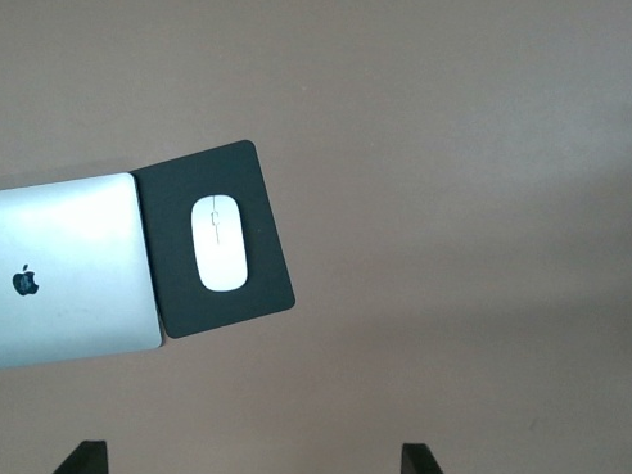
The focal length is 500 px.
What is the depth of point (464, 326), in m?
0.619
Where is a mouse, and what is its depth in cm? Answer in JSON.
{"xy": [213, 217], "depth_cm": 58.1}
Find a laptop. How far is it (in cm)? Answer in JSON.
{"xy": [26, 275], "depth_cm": 58.8}
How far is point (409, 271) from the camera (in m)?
0.609
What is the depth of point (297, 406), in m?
0.628
